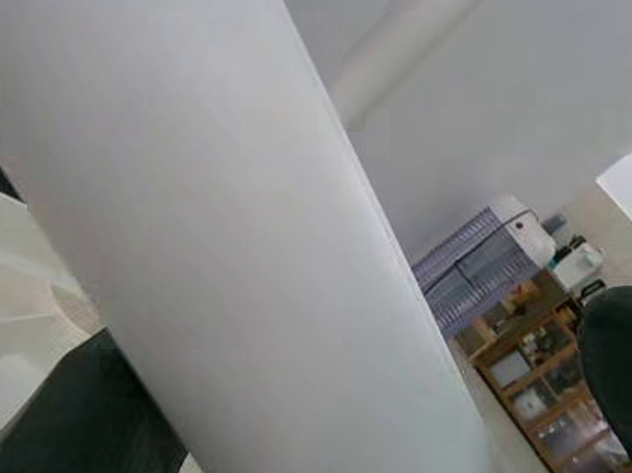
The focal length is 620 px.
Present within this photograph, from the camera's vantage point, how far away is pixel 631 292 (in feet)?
0.292

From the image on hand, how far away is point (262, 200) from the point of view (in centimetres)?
6.3

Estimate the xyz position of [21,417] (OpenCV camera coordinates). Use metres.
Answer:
(-0.031, 0.019, 0.066)

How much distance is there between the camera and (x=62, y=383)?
69 millimetres

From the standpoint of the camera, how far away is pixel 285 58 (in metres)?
0.061

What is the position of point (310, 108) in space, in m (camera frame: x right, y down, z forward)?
(0.000, -0.012, 0.061)

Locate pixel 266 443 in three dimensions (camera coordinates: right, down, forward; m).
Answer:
(-0.005, 0.022, 0.065)

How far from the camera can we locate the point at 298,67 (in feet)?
0.202

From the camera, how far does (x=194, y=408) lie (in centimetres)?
6.6

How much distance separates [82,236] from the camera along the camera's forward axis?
0.062m

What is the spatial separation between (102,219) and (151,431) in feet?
0.075

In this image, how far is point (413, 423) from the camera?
63mm

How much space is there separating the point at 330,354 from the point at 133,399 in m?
0.022

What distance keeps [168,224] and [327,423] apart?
26mm

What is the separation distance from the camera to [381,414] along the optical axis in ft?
0.208

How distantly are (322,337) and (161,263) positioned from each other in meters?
0.018

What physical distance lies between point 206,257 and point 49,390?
0.080ft
